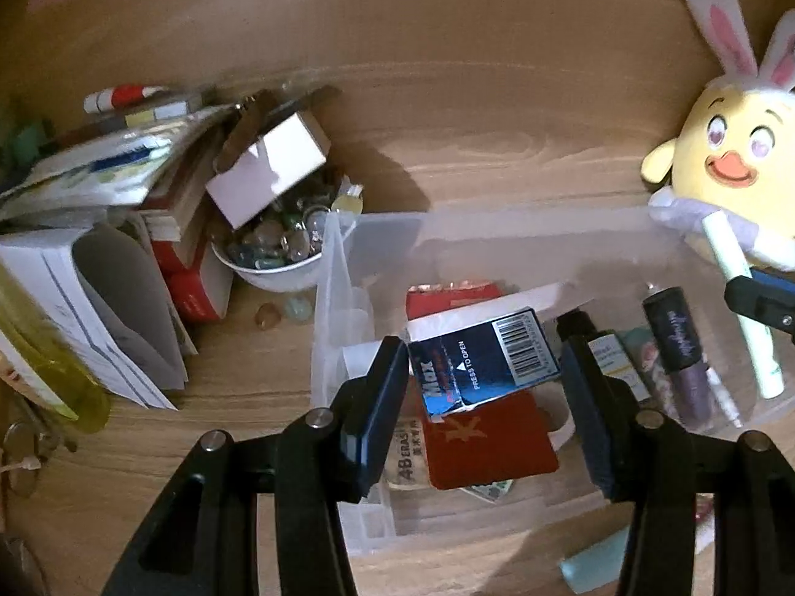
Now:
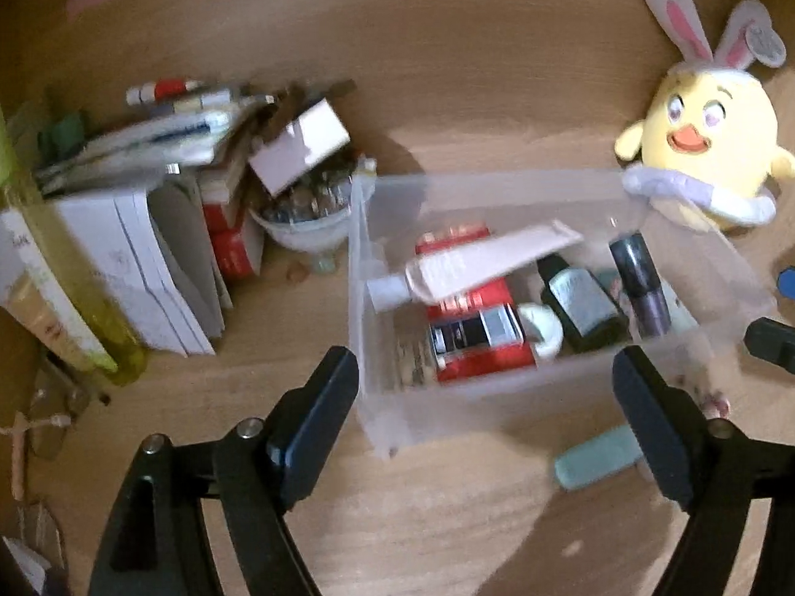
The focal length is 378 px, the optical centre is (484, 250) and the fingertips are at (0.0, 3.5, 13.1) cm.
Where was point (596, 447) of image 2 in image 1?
[610, 546]
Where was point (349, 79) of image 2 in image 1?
[332, 84]
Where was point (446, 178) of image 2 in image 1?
[444, 216]
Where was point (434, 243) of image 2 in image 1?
[428, 293]
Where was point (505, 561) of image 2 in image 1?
out of view
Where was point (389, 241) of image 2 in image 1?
[378, 281]
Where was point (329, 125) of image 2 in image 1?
[301, 144]
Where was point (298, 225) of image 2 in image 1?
[265, 265]
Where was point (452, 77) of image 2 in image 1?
[457, 82]
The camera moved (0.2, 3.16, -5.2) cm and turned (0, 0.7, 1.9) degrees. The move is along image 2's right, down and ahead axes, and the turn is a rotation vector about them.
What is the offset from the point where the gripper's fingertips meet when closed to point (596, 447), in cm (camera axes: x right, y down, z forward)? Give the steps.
Same point in image 1: (610, 546)
Lens distortion: too large to triangulate
Estimated depth ≈ 18.7 cm
Right of the camera ≈ 6.4 cm
Down from the camera ≈ 11.2 cm
From the fingertips = (right, down, depth) - fingertips = (6.4, 11.2, 18.7) - (0.0, 3.5, 13.1) = (6.4, 7.7, 5.6) cm
If I closed now, would that point be between the fingertips? no
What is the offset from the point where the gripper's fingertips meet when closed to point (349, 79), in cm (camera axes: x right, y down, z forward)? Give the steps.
Same point in image 1: (332, 84)
Lens distortion: large, but it has little effect on this depth
Corrected for the turn = (332, 84) rotated by (0, -0.7, -1.9) degrees = (321, 88)
Parallax in x = 321 - 349 = -28 px
Pixels from centre = 321 - 484 = -163 px
Depth = (focal length · move right - pixels from centre · move ahead) / parallax = (378 · 0.2 - (-163) · (-5.2)) / (-28) = (75.6 - 847.6) / (-28) = -772 / (-28) = 27.6 cm
Right of the camera ≈ -11.2 cm
Down from the camera ≈ -14.1 cm
From the fingertips = (right, down, depth) - fingertips = (-11.2, -14.1, 27.6) - (0.0, 3.5, 13.1) = (-11.2, -17.6, 14.5) cm
If I closed now, would that point be between the fingertips? no
